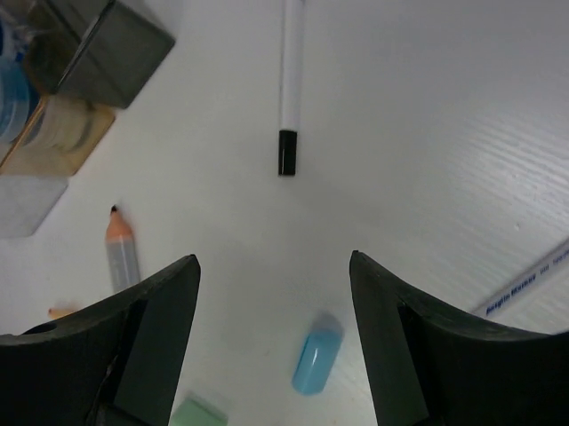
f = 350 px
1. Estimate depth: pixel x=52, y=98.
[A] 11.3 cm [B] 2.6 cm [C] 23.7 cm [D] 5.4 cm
[C] 23.7 cm
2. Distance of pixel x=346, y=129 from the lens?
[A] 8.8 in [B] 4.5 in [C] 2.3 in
[A] 8.8 in
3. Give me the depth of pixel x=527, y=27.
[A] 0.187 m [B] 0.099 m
[A] 0.187 m
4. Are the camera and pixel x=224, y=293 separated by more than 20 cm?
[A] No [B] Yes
[B] Yes
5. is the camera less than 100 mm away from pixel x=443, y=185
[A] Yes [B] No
[B] No
